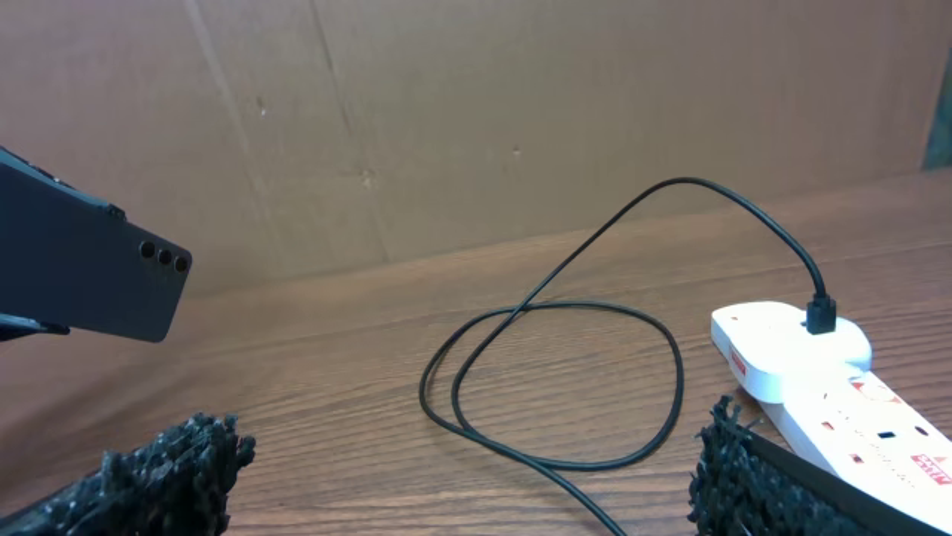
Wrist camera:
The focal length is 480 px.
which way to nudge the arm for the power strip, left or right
right

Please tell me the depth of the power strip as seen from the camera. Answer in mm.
Looks like 256mm.

